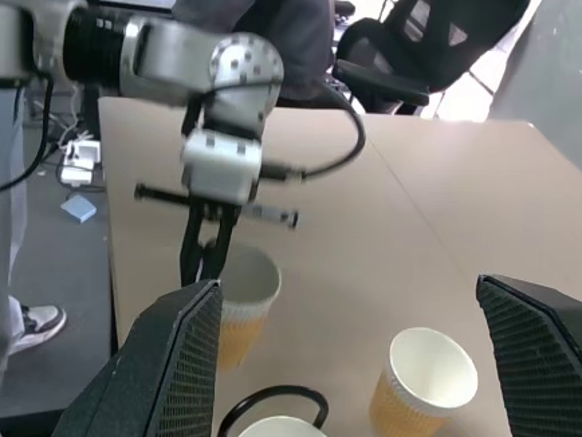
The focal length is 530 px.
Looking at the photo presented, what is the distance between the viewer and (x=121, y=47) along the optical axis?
381mm

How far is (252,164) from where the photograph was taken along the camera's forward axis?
13.27 inches

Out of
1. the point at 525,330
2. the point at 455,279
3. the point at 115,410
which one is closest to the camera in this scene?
the point at 115,410

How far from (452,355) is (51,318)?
121.2cm

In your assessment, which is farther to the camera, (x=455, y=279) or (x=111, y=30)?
(x=455, y=279)

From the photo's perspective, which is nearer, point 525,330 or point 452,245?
point 525,330

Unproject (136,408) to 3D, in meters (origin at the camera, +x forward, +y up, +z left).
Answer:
(0.065, -0.024, 0.019)

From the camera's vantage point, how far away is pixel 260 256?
450 millimetres

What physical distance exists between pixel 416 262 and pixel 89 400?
58.4 centimetres

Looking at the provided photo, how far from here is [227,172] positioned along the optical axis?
336 mm

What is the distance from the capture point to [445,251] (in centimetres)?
65.5

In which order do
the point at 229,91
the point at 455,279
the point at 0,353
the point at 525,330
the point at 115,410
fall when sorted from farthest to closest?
the point at 0,353, the point at 455,279, the point at 229,91, the point at 525,330, the point at 115,410

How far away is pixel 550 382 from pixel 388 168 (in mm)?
706

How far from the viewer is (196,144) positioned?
331mm

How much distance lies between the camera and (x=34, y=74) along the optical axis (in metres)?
0.39

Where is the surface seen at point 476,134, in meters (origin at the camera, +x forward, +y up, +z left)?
(0.927, 0.145, -0.323)

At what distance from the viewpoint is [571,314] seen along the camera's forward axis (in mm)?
79

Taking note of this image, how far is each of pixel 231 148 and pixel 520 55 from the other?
117.6 cm

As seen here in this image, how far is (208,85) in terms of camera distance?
1.238 feet

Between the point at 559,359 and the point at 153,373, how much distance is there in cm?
5.6

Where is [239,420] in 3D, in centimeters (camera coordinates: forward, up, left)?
(41.7, -16.0, 4.1)

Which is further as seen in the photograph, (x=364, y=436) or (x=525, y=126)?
(x=525, y=126)

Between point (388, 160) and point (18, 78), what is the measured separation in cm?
52.7
